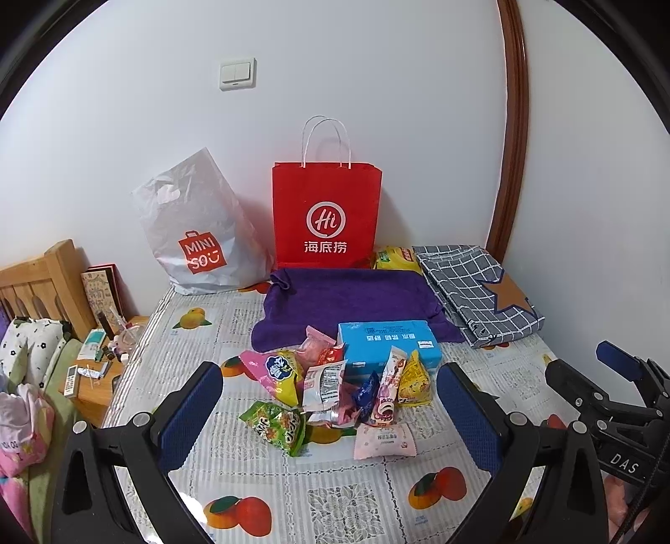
<question>Give the 3D distance separating the spot at 459,446 and the spot at 424,195. Give it in meters. A rough figure will do. Leave out the unit.</question>
<answer>0.63</answer>
<question>which one is more distant the spot at 459,446 or the spot at 424,195</question>
<answer>spot at 424,195</answer>
<question>how far away is the spot at 414,336 from the spot at 169,118
Give it in meters. A rough figure will do. Leave out the unit.</question>
<answer>0.74</answer>
